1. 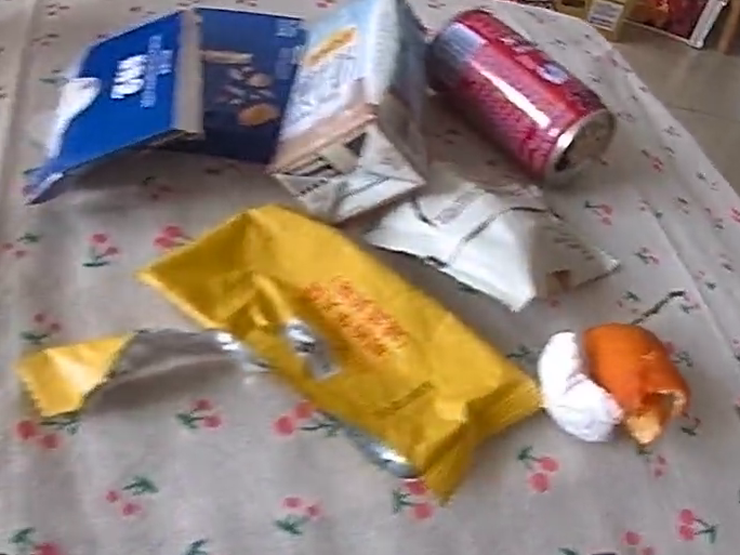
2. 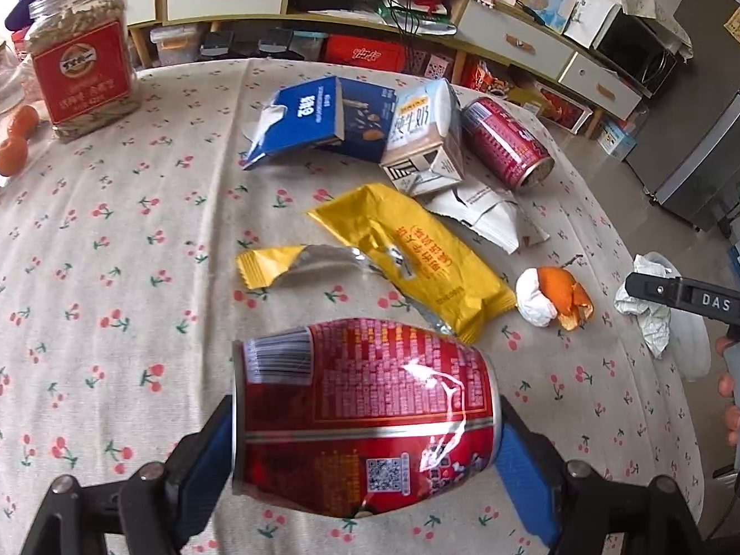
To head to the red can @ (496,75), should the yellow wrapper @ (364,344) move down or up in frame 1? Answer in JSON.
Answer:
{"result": "up"}
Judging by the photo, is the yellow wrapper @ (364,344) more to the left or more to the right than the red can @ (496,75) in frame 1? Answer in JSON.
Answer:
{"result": "left"}
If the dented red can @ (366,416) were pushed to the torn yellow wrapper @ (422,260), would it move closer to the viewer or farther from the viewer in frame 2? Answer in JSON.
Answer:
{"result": "farther"}
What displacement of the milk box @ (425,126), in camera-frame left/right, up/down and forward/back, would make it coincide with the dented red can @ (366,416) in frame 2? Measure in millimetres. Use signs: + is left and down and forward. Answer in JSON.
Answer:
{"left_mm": 40, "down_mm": 151, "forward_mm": -112}
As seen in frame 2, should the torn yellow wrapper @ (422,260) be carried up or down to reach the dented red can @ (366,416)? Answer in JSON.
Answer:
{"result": "down"}
